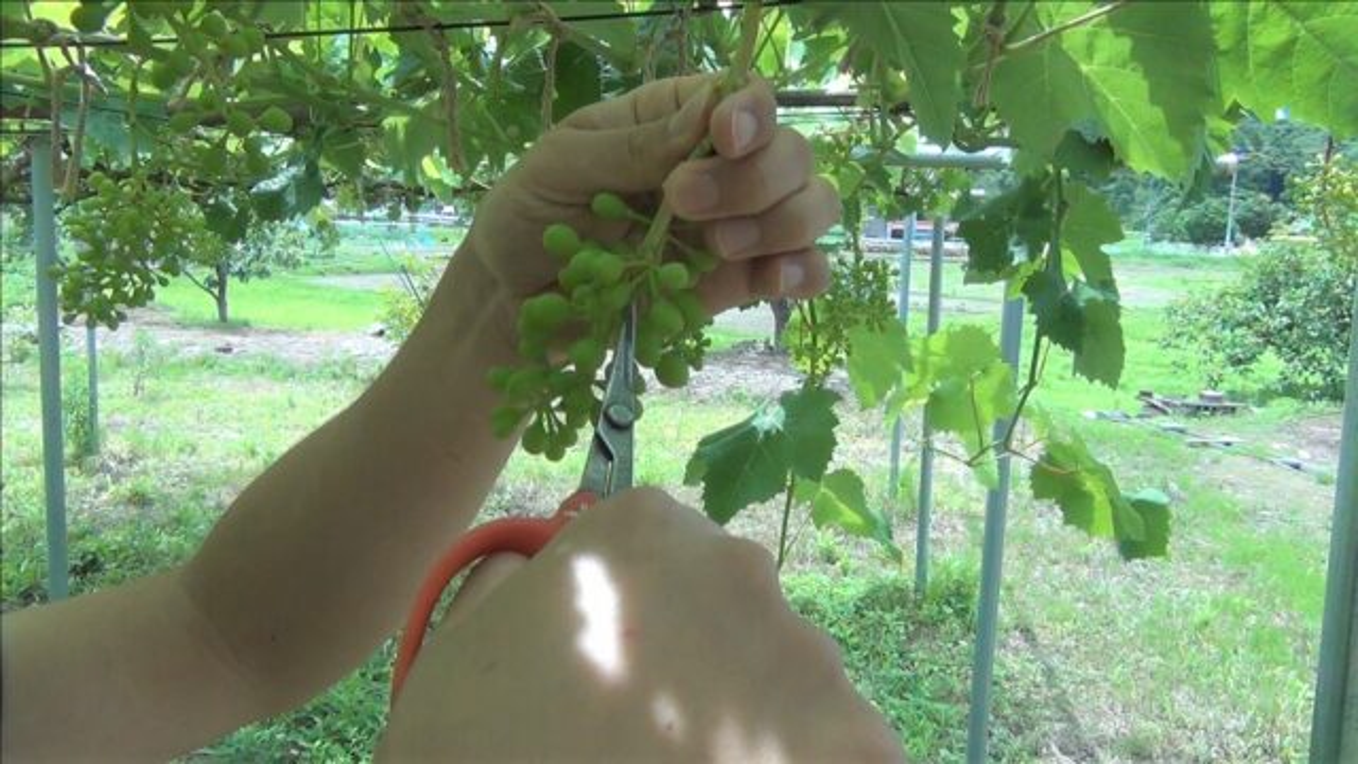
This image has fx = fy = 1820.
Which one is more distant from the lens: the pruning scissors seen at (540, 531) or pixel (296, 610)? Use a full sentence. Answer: Between the pruning scissors seen at (540, 531) and pixel (296, 610), the greater distance from the camera belongs to pixel (296, 610).
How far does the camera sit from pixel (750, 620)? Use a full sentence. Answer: From the viewpoint of this photo, pixel (750, 620) is 60.0cm away.
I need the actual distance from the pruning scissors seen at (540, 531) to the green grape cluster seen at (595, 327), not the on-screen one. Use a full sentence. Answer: Taking depth into account, the pruning scissors seen at (540, 531) and the green grape cluster seen at (595, 327) are 8.2cm apart.
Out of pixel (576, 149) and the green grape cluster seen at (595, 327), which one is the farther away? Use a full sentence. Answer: Of the pair pixel (576, 149) and the green grape cluster seen at (595, 327), the one farther out is pixel (576, 149).
